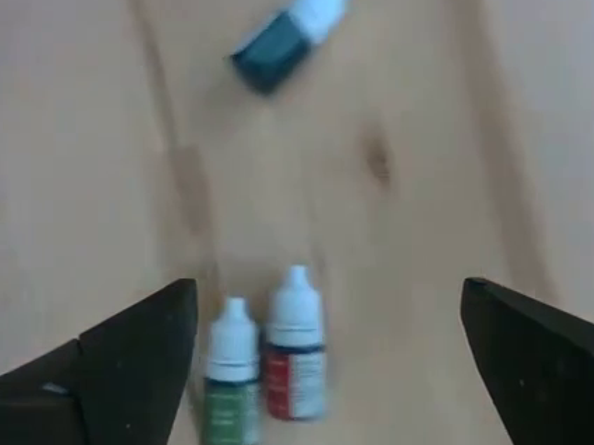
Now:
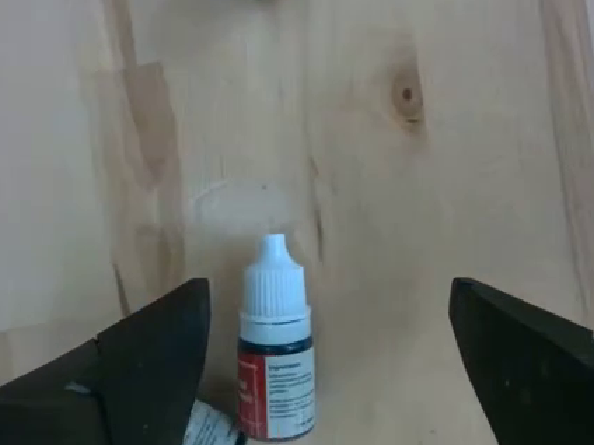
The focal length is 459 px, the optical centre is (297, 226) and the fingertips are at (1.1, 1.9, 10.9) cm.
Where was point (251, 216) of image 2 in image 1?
[271, 250]
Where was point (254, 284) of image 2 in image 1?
[281, 302]
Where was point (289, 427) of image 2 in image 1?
[308, 409]
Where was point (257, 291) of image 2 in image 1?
[283, 308]
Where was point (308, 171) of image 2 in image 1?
[309, 216]
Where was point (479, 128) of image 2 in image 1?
[435, 179]
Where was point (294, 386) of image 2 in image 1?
[311, 377]
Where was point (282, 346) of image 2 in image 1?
[304, 347]
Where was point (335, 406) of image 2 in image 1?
[345, 395]
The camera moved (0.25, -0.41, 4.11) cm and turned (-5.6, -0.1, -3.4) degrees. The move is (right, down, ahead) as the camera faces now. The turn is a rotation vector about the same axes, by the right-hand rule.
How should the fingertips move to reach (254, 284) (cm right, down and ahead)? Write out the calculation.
Same point in image 1: (281, 302)
Lens distortion: small
Corrected for the turn = (281, 302) rotated by (5.6, 0.1, 3.4) degrees = (279, 255)
Parallax in y = 255 - 284 = -29 px
Pixels from centre = 255 - 226 = 29 px
Depth = (focal length · move down - pixels from centre · move ahead) / parallax = (459 · (-0.41) - 29 · 4.11) / (-29) = (-188.19 - 119.19) / (-29) = -307.38 / (-29) = 10.6 cm
Right of the camera = (x - centre x) · depth / focal length = (254 - 297) · 10.6 / 459 = -1.0 cm
Down from the camera = (y - centre y) · depth / focal length = (284 - 226) · 10.6 / 459 = 1.3 cm
Offset = (right, down, depth) - fingertips = (-1.0, 1.3, 10.6) - (1.1, 1.9, 10.9) = (-2.1, -0.6, -0.3) cm
Would closing now pinch that exact spot? maybe
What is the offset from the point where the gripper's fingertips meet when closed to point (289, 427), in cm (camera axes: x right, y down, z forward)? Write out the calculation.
Same point in image 1: (308, 409)
Lens distortion: small
Corrected for the turn = (308, 409) rotated by (5.6, 0.1, 3.4) degrees = (299, 359)
Parallax in y = 359 - 427 = -68 px
Pixels from centre = 359 - 226 = 133 px
Depth = (focal length · move down - pixels from centre · move ahead) / parallax = (459 · (-0.41) - 133 · 4.11) / (-68) = (-188.19 - 546.63) / (-68) = -734.82 / (-68) = 10.8 cm
Right of the camera = (x - centre x) · depth / focal length = (289 - 297) · 10.8 / 459 = -0.2 cm
Down from the camera = (y - centre y) · depth / focal length = (427 - 226) · 10.8 / 459 = 4.7 cm
Offset = (right, down, depth) - fingertips = (-0.2, 4.7, 10.8) - (1.1, 1.9, 10.9) = (-1.3, 2.8, -0.1) cm
Would closing now pinch that exact spot? no
